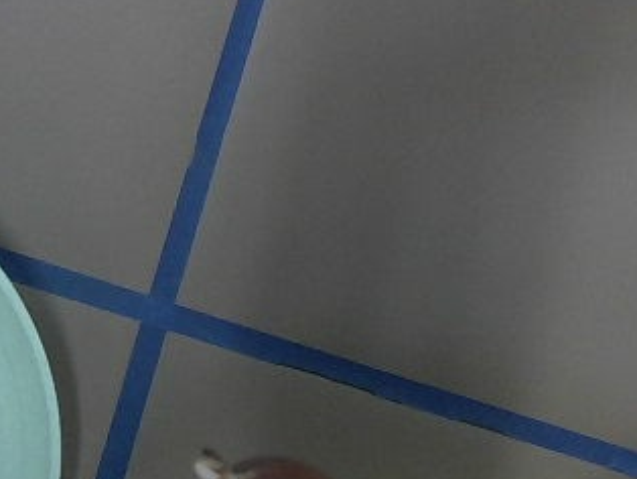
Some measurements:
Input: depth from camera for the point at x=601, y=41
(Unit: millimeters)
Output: 411mm
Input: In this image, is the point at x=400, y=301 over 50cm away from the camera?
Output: no
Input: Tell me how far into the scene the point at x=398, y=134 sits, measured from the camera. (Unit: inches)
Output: 14.6in
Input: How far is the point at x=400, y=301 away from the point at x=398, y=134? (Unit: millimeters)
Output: 65mm
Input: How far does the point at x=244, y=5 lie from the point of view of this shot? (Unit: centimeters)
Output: 35.7cm
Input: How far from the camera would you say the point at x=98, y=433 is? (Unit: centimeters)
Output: 31.5cm
